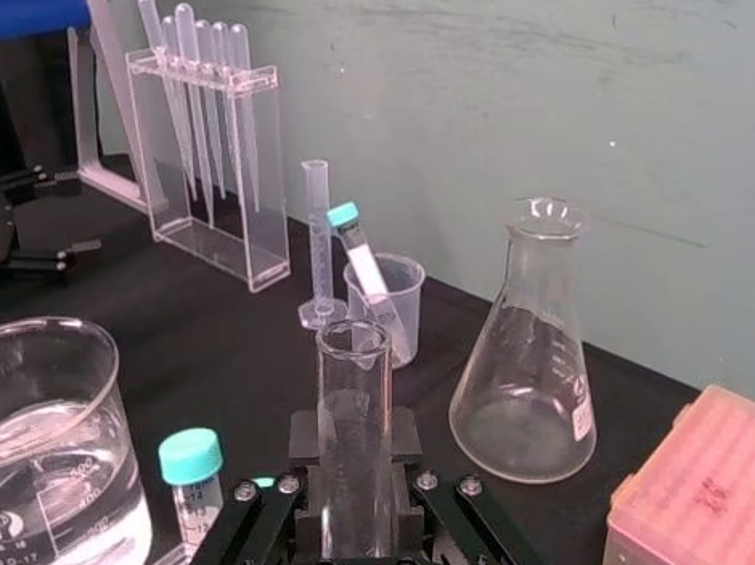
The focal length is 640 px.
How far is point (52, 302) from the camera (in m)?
0.56
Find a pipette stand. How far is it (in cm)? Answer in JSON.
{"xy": [220, 246], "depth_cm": 62.7}
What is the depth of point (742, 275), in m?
0.62
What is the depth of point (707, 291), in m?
0.65
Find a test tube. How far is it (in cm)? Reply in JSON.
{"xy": [352, 406], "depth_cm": 14.5}
